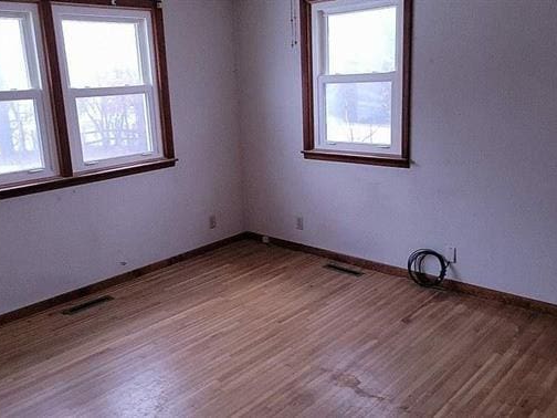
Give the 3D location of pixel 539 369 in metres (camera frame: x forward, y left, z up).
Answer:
(2.85, -1.35, -0.83)

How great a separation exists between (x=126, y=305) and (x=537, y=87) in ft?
9.83

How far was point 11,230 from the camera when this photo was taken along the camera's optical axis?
3565mm

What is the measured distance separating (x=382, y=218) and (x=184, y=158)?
1.71 meters

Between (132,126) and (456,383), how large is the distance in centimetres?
293

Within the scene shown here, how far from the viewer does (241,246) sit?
504cm

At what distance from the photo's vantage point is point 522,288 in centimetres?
356

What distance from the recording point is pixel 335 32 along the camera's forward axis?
419 cm

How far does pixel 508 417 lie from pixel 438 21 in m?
2.40

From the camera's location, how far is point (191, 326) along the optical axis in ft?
11.4

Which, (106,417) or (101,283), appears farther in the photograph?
(101,283)

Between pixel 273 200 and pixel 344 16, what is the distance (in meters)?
1.69

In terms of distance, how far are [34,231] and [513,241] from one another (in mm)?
3163

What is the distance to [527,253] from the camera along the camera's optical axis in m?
3.49

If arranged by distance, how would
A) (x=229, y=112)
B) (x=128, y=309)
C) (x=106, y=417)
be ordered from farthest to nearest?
1. (x=229, y=112)
2. (x=128, y=309)
3. (x=106, y=417)

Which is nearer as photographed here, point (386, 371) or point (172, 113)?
point (386, 371)

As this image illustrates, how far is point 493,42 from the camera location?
3352 millimetres

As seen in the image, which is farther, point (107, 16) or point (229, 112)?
point (229, 112)

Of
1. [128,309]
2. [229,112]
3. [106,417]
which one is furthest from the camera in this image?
[229,112]

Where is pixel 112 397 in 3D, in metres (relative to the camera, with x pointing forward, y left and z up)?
(2.74, 0.84, -0.95)

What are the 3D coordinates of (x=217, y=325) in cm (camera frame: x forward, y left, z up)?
(347, 39, -74)

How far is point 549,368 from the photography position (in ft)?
9.38

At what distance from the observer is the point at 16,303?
143 inches
